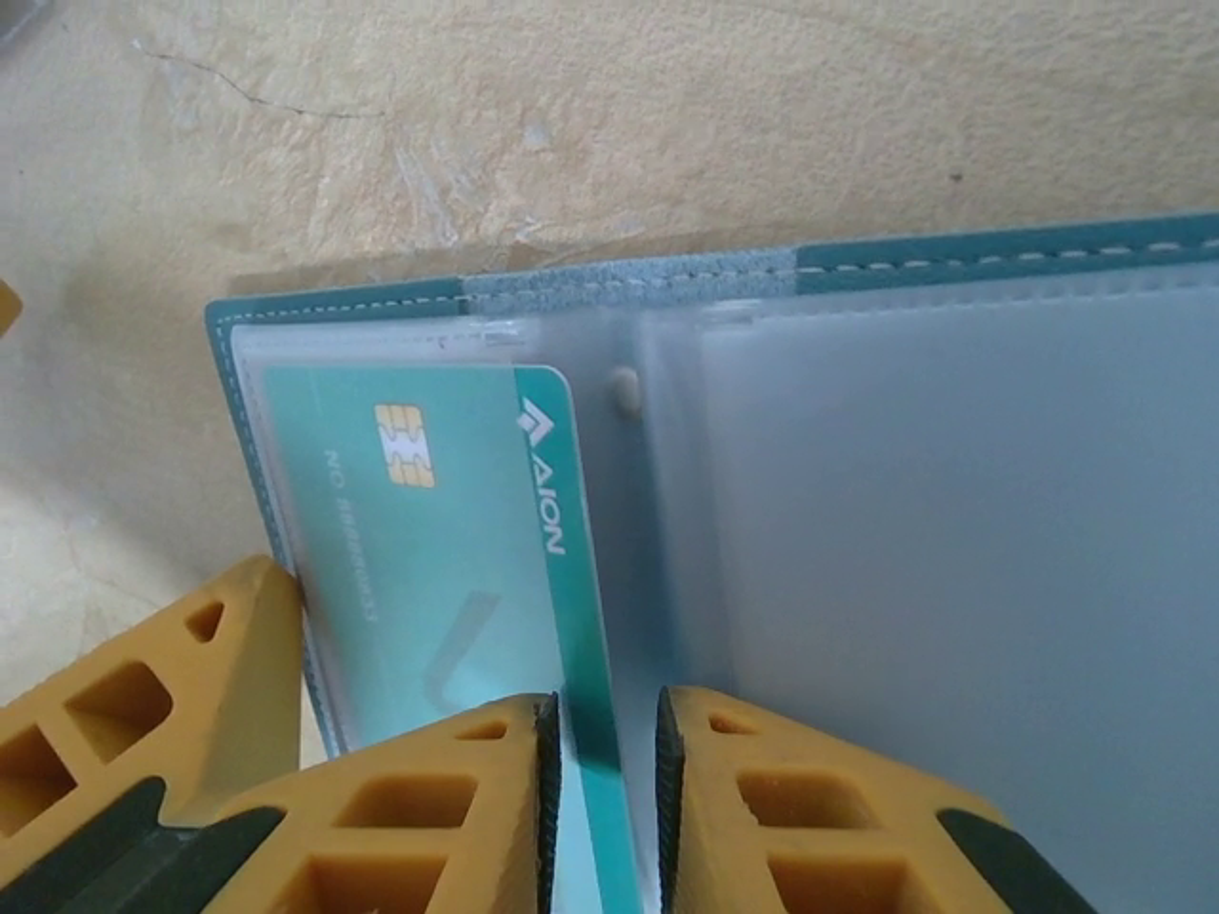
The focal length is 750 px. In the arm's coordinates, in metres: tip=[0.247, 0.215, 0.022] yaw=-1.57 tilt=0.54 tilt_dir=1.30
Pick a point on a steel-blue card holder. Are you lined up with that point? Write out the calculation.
Steel-blue card holder: pixel (629, 277)
Spot straight below the gripper: (616, 716)
Offset right in the picture ≈ -0.003 m
Offset up in the picture ≈ 0.053 m
Picture right, in the arm's axes = (cos(yaw), sin(yaw)) = (cos(-1.57), sin(-1.57)) = (0.001, -1.000)
Picture up, in the arm's axes = (-sin(yaw), cos(yaw)) = (1.000, 0.001)
Move = offset right · picture right + offset up · picture up = -0.003 · (0.001, -1.000) + 0.053 · (1.000, 0.001) = (0.053, 0.003) m
Target = tip + move = (0.247, 0.215) + (0.053, 0.003) = (0.300, 0.218) m
Length of the move = √(0.053² + 0.003²) = 0.053 m
Lined up (within 0.02 m)? 0.053 ≥ 0.02, so no
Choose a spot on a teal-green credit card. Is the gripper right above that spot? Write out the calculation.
Teal-green credit card: pixel (429, 534)
Spot straight below the gripper: (616, 716)
Offset right in the picture ≈ -0.029 m
Offset up in the picture ≈ 0.019 m
Picture right, in the arm's axes = (cos(yaw), sin(yaw)) = (cos(-1.57), sin(-1.57)) = (0.001, -1.000)
Picture up, in the arm's axes = (-sin(yaw), cos(yaw)) = (1.000, 0.001)
Move = offset right · picture right + offset up · picture up = -0.029 · (0.001, -1.000) + 0.019 · (1.000, 0.001) = (0.019, 0.029) m
Target = tip + move = (0.247, 0.215) + (0.019, 0.029) = (0.266, 0.244) m
Length of the move = √(0.019² + 0.029²) = 0.035 m
Lined up (within 0.02 m)? 0.035 ≥ 0.02, so no
